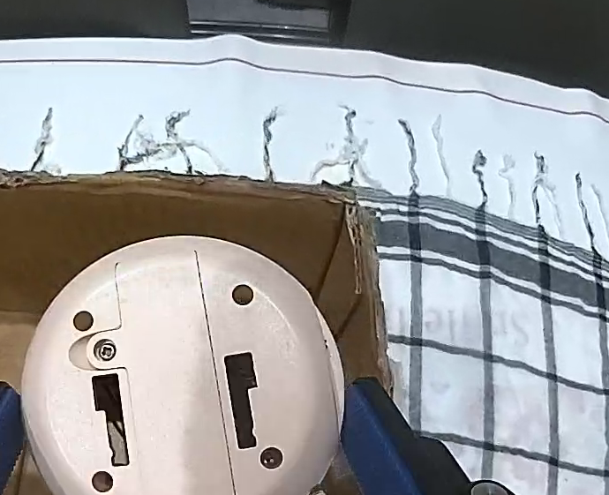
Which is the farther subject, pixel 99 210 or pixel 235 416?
pixel 99 210

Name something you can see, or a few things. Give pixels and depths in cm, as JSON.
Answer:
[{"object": "checked cloth", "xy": [569, 344], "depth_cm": 35.3}, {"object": "round cream alarm clock", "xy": [181, 388], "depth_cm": 10.1}, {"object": "box", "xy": [84, 221], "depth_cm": 20.9}]

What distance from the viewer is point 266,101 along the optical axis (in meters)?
0.424

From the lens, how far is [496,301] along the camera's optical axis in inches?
14.24

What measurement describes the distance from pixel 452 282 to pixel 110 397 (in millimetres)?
300

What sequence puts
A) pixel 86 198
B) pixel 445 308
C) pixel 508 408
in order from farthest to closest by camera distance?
pixel 445 308, pixel 508 408, pixel 86 198

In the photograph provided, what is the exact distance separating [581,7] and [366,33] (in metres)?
0.245

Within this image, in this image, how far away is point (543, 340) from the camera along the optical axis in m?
0.352

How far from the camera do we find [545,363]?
34.4cm

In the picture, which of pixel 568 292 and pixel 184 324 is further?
pixel 568 292

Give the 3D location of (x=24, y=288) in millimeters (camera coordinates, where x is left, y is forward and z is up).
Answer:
(150, 265, -23)

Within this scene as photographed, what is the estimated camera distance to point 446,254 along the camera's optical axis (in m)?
0.374

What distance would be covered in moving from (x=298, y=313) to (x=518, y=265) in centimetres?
31.3

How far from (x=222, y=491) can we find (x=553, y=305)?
0.335 m

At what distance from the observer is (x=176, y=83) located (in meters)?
0.424

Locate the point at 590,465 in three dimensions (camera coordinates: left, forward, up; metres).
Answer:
(-0.202, 0.311, -0.142)

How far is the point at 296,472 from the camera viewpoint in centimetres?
10.1

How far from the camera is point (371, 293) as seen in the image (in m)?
0.184
